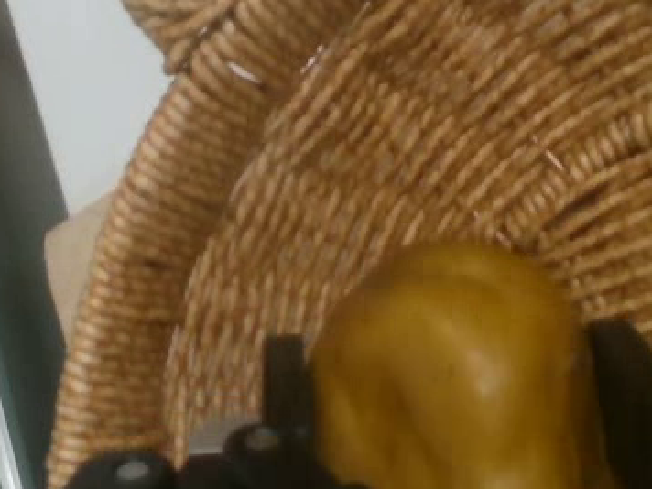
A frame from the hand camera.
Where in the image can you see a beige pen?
beige pen not found
